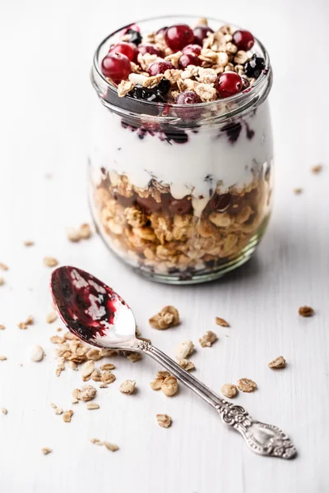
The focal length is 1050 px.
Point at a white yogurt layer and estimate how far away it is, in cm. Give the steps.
Pixel: (182, 158)
Edges: (90, 154), (271, 158)
Size in the image = √((271 - 90)² + (158 - 154)²) = 181 px
True size ≈ 7.3 cm
Depth = focal length × true size / size in the image = 1050 × 7.3 / 181 = 42.3 cm
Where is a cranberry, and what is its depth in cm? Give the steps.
Pixel: (116, 66)
Edges: (106, 55), (126, 78)
Size in the image = √((126 - 106)² + (78 - 55)²) = 30 px
True size ≈ 1.2 cm
Depth = focal length × true size / size in the image = 1050 × 1.2 / 30 = 42.0 cm
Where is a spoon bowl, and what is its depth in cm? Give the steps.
Pixel: (92, 309)
Edges: (53, 273), (131, 342)
Size in the image = √((131 - 53)² + (342 - 273)²) = 104 px
True size ≈ 4.4 cm
Depth = focal length × true size / size in the image = 1050 × 4.4 / 104 = 44.4 cm
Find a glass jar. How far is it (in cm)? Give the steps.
Pixel: (180, 174)
Edges: (163, 19), (192, 280)
Size in the image = √((192 - 163)² + (280 - 19)²) = 263 px
True size ≈ 10.8 cm
Depth = focal length × true size / size in the image = 1050 × 10.8 / 263 = 43.1 cm
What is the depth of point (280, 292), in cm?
46.1
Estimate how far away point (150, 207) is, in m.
0.430
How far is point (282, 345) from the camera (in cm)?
43.5
